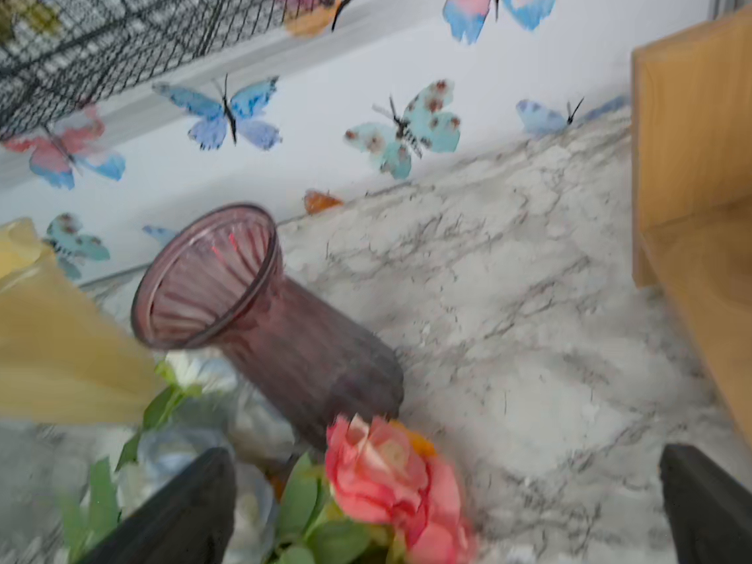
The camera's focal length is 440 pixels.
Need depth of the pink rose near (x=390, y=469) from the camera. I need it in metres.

0.284

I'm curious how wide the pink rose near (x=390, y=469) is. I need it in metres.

0.070

